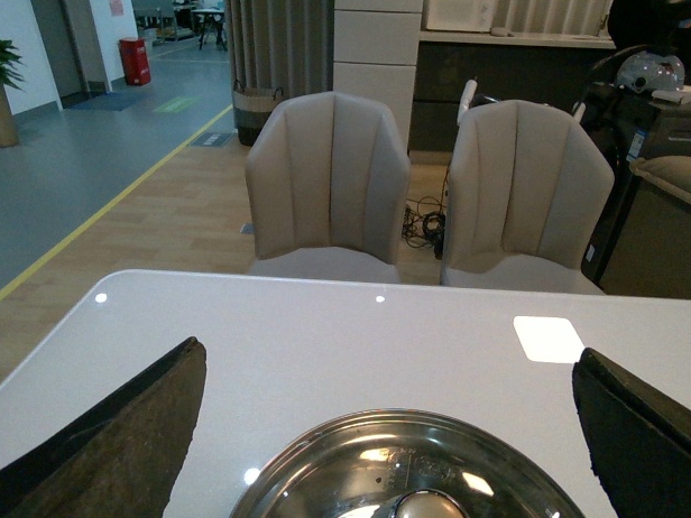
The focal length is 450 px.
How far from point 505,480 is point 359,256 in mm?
1153

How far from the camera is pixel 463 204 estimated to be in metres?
1.338

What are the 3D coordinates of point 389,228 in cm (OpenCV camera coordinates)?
(13.5, -9.4, 136.7)

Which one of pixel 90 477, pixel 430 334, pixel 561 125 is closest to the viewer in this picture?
pixel 90 477

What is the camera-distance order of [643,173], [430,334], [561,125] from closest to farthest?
[430,334] < [561,125] < [643,173]

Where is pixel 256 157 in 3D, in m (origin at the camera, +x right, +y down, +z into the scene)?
(-0.261, -0.297, 1.314)

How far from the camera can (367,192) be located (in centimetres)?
139.7

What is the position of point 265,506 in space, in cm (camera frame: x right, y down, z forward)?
(-5.3, 16.4, 29.4)

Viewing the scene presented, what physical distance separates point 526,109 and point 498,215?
329 mm

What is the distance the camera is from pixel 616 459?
0.278ft

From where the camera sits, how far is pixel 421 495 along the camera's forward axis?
0.255m

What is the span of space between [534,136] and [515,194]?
181mm

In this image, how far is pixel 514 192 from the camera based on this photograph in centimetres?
140.2

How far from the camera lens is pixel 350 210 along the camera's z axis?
144.8 cm

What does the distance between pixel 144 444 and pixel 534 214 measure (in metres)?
1.488

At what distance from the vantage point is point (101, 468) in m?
0.064

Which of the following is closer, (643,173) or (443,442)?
(443,442)

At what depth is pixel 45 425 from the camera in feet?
1.692

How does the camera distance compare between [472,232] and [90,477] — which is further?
[472,232]

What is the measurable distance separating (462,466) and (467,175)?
1.077 m

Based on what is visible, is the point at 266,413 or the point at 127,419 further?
the point at 266,413

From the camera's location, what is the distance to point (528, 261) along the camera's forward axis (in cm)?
143.9

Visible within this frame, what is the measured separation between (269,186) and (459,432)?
112.1 centimetres
